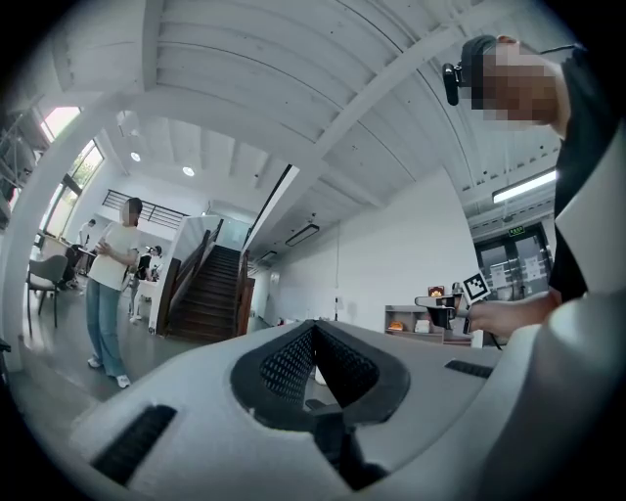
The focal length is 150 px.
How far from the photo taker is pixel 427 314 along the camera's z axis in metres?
1.219

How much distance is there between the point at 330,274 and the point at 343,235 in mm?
799

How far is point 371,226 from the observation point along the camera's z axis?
2245mm

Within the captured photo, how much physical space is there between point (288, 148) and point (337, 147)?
22.75 inches

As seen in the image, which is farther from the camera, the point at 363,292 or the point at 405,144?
the point at 363,292

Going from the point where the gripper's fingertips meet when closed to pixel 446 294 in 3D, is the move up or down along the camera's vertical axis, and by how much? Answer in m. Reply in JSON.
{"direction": "down", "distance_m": 0.390}

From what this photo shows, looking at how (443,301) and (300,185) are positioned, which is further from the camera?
(300,185)

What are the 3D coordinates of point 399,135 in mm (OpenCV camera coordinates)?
(907, -1196, 1201)

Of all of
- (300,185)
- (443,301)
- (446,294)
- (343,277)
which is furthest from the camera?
(343,277)

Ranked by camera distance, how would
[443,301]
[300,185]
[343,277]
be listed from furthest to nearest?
[343,277] > [300,185] > [443,301]

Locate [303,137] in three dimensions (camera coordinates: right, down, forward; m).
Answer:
(-0.107, -1.213, 1.385)

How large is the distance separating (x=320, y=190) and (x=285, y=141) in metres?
1.017

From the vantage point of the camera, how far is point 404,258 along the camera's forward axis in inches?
64.39

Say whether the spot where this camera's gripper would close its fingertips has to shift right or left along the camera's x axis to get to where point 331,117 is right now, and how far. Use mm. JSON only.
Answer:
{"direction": "right", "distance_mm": 162}

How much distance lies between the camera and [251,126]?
1130mm

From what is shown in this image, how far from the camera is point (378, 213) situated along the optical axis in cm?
217.9

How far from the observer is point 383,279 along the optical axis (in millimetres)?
1809

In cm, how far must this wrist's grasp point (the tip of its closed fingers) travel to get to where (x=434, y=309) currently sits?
38.6

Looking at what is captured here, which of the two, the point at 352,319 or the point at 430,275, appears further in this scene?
the point at 352,319

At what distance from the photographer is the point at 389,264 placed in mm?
1790

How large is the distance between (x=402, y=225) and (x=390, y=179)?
2.163ft

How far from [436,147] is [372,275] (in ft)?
5.974

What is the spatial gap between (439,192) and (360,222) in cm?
130.9

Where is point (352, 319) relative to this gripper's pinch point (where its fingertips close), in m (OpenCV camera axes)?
(0.572, 1.000, 1.922)

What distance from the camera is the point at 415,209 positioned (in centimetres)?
165.1

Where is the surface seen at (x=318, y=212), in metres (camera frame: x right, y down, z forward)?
(0.093, -0.691, 2.788)

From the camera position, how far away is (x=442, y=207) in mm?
1338
